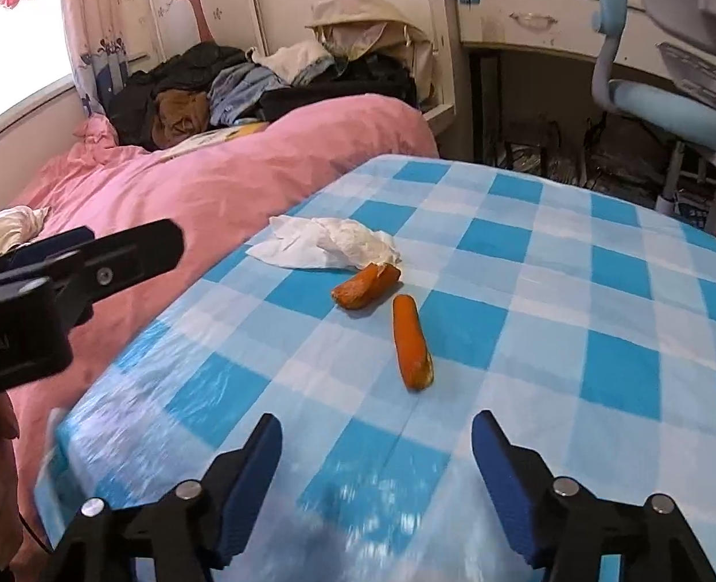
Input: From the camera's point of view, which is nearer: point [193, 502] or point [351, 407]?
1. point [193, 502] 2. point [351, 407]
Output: 1
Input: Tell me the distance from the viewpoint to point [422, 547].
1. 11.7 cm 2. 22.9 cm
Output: 1
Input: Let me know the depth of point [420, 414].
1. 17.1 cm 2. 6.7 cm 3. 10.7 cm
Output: 1
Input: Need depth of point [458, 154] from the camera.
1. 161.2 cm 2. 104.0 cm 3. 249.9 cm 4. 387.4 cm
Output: 2
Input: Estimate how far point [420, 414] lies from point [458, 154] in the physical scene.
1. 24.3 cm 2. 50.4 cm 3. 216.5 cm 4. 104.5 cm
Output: 4
